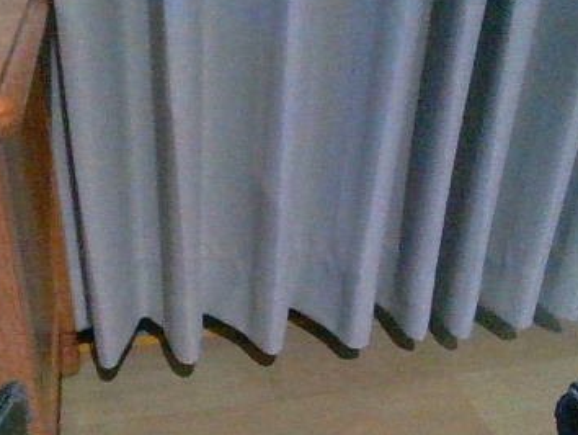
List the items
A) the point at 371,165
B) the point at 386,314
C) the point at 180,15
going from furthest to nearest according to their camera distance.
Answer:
the point at 386,314 → the point at 371,165 → the point at 180,15

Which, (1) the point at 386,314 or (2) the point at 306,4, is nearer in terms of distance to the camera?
(2) the point at 306,4

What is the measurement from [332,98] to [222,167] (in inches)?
6.43

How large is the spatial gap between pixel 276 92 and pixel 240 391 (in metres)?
0.417

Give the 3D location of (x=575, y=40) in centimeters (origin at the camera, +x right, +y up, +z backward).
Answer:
(34.9, 21.6, -83.9)

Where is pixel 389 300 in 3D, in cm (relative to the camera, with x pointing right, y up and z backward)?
(15.3, -12.8, -101.2)

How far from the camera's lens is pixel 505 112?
844 mm

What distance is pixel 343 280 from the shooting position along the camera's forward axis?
0.941 m

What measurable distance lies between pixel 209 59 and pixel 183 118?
0.278 feet

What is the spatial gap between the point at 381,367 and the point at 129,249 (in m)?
0.411

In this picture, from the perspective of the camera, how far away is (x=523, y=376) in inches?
38.62

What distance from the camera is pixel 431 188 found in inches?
34.76

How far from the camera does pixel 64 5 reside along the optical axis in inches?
26.12

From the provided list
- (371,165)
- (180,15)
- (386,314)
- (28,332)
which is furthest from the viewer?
(386,314)

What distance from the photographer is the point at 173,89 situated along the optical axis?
722 millimetres

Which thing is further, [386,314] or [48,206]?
[386,314]

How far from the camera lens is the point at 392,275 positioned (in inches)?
39.30

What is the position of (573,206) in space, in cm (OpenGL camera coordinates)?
(41.6, 1.4, -99.2)

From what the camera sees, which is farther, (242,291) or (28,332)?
(242,291)

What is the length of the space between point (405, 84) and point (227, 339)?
1.536 ft

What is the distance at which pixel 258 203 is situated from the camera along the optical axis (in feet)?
2.896

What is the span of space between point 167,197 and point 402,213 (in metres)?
0.340

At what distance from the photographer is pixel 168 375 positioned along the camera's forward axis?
0.925 meters
